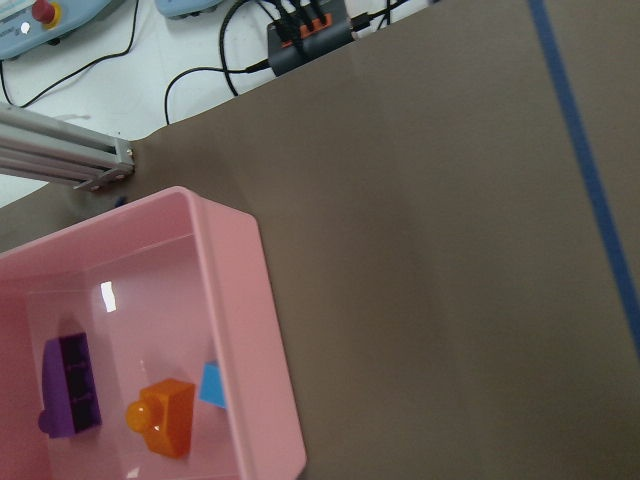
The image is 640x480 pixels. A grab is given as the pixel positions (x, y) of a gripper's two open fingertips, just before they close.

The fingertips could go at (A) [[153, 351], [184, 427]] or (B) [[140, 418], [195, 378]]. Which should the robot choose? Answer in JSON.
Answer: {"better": "B", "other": "finger_hits_object"}

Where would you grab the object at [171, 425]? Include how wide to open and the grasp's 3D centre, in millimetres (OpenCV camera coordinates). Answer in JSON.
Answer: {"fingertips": [[153, 374], [176, 465]], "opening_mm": 87, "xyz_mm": [-148, 171, 438]}

